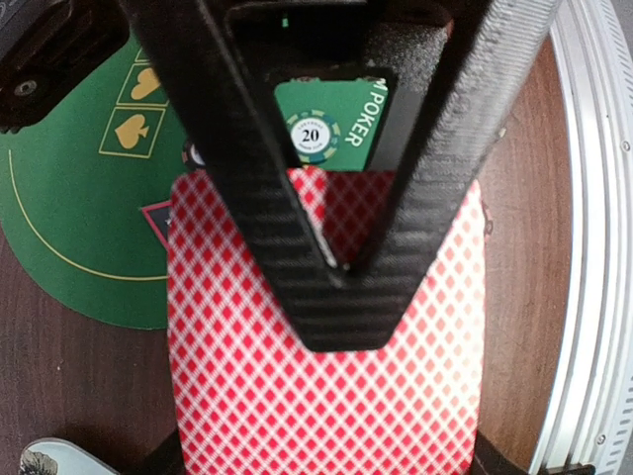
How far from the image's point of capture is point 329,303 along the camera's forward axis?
4.8 centimetres

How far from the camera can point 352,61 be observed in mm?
82

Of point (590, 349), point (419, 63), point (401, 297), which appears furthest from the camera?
point (590, 349)

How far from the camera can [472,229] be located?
0.062 meters

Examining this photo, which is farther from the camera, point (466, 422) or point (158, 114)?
point (158, 114)

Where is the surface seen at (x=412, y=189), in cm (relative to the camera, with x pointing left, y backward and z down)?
(-1.1, -4.1, -0.8)

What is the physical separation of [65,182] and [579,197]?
43.7 centimetres

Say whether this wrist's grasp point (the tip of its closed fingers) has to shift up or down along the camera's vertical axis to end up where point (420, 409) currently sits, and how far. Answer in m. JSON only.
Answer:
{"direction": "up", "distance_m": 0.020}

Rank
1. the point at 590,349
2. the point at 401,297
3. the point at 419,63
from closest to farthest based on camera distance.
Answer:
1. the point at 401,297
2. the point at 419,63
3. the point at 590,349

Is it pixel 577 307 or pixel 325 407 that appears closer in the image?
pixel 325 407

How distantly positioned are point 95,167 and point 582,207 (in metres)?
0.405

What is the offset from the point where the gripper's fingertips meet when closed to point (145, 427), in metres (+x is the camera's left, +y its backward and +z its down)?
(0.141, -0.116, 0.088)

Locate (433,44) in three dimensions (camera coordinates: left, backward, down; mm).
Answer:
(-31, -80, -58)

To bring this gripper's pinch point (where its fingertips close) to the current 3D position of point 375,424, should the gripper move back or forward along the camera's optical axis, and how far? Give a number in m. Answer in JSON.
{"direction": "back", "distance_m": 0.032}

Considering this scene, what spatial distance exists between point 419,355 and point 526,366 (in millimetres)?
211

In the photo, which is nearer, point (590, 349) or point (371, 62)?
point (371, 62)

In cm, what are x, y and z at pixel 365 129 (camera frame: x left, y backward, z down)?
(-2.9, -22.4, -8.4)

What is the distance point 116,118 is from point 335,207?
26.9 centimetres

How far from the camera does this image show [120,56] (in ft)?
0.774

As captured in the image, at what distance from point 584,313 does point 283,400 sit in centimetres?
26.6

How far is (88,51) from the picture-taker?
0.068 metres

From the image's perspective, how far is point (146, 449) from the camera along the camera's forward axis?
20.7cm

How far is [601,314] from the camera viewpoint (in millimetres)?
209

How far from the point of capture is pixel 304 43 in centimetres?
8.0

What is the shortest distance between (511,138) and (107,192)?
1.061 ft

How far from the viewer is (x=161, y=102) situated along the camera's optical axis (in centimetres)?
22.9

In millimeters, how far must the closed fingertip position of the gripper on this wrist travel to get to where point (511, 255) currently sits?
190
